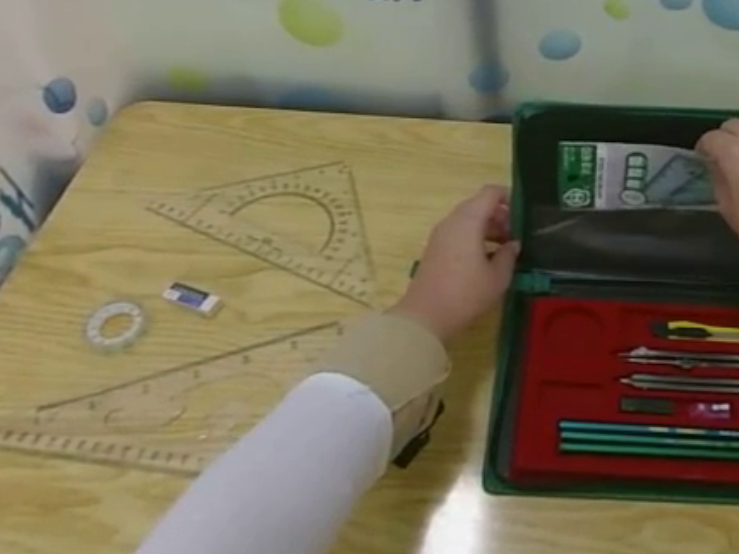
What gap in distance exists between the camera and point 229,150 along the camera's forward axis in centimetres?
77.8

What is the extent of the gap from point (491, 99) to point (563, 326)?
0.256 m

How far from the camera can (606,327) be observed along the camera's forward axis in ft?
1.955

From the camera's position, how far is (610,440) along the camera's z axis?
1.811 ft

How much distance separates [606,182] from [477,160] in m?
0.173

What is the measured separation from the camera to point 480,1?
0.631m

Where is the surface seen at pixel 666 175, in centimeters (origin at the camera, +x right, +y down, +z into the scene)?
(20.6, -7.6, 55.0)

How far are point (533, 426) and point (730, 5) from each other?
39.3 centimetres

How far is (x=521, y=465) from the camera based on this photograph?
561mm

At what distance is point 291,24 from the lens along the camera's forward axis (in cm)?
71.2

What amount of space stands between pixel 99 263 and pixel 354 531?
0.311 meters

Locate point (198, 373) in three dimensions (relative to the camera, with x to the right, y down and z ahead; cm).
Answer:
(-11.3, 7.1, 65.5)

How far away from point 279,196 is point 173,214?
8.3cm

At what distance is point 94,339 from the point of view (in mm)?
676

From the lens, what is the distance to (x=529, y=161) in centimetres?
57.6

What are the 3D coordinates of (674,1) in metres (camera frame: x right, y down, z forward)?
(0.238, -0.245, 0.602)

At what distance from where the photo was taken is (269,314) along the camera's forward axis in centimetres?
66.7
